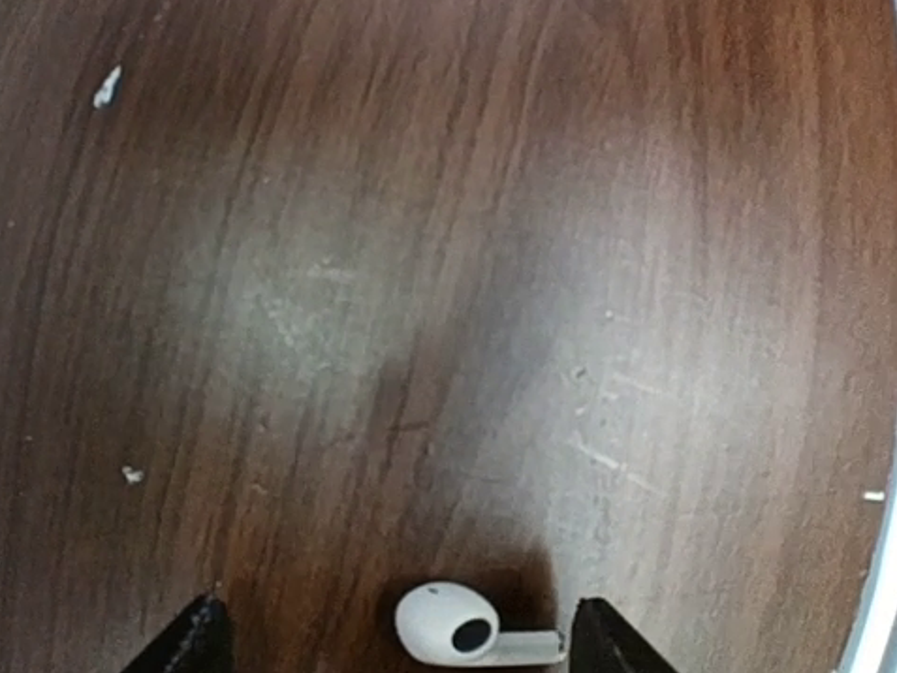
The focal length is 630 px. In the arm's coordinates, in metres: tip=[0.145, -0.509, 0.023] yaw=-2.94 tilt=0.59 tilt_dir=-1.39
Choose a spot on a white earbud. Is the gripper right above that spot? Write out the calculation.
White earbud: at (446, 625)
Going straight down, the gripper lands at: (400, 617)
Gap right in the image: about 0.008 m
Gap up in the image: about -0.001 m
Image right, in the arm's axes = (cos(yaw), sin(yaw)) = (cos(-2.94), sin(-2.94)) = (-0.980, -0.200)
Image up, in the arm's axes = (-sin(yaw), cos(yaw)) = (0.200, -0.980)
Move = gap right * image right + gap up * image up = 0.008 * (-0.980, -0.200) + (-0.001) * (0.200, -0.980) = (-0.008, -0.001) m
Goal = tip + move = (0.145, -0.509) + (-0.008, -0.001) = (0.137, -0.510) m
Distance to move = sqrt((-0.008)^2 + (-0.001)^2) = 0.008 m
Lined up (within 0.02 m)? 0.008 < 0.02, so yes
